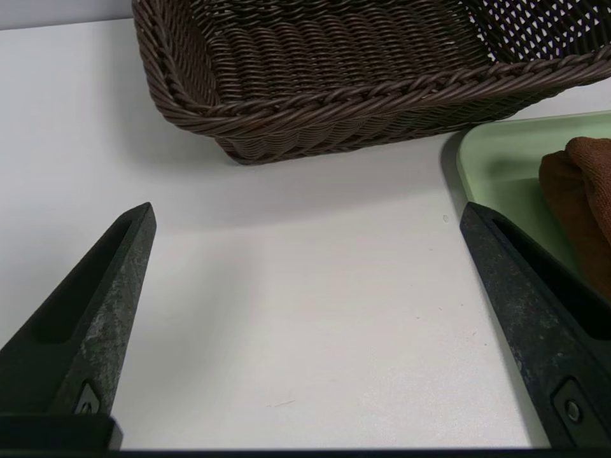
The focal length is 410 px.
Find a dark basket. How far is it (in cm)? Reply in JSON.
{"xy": [376, 70], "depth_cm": 33.3}
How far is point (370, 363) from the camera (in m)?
0.255
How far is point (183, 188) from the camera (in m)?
0.304
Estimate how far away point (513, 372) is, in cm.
25.3
